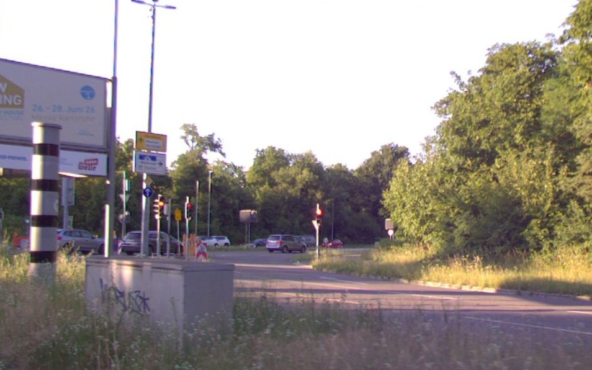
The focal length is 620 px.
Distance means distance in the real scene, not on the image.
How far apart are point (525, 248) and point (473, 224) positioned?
342 cm

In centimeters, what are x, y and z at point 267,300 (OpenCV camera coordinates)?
(-31, 135, 756)

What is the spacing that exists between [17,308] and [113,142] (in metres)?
6.88

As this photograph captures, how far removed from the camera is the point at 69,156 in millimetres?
13924

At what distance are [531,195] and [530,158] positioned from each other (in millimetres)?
4667

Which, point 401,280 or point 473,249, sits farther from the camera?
point 473,249

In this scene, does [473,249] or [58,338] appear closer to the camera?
[58,338]

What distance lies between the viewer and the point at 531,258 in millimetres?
26022

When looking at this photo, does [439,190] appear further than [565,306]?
Yes

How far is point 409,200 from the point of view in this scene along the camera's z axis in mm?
34762

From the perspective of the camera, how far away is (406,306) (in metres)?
13.5

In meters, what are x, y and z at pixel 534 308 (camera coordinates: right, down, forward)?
(5.50, 2.78, 13.53)

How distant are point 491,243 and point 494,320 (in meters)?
18.1

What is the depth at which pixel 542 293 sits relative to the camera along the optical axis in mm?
17798

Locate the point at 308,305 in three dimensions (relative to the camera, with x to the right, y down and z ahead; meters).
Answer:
(0.19, 1.58, 8.43)

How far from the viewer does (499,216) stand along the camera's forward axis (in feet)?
93.0

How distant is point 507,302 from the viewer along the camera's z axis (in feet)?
51.0

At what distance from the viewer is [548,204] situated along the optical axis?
27.1 m

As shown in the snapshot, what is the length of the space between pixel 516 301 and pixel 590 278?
7534 mm

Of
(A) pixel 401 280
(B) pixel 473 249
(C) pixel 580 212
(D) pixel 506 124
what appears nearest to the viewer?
(A) pixel 401 280

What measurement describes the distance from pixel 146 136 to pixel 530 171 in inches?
829

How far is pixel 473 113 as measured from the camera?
35449 millimetres

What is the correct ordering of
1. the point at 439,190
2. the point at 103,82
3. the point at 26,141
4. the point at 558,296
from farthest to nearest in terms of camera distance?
the point at 439,190
the point at 558,296
the point at 103,82
the point at 26,141
